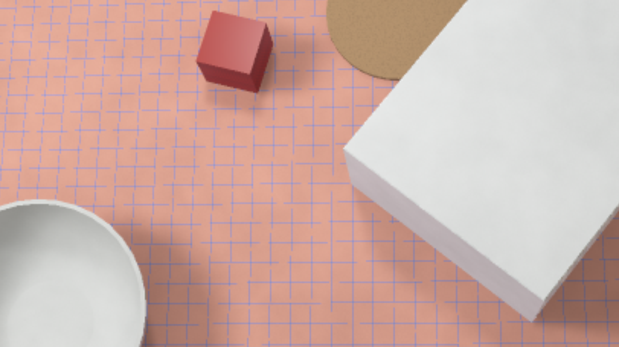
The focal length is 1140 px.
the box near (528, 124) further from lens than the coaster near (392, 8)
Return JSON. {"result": false}
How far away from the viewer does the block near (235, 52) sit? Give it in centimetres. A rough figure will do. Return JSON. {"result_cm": 78}
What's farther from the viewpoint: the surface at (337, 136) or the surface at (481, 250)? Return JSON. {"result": "surface at (337, 136)"}
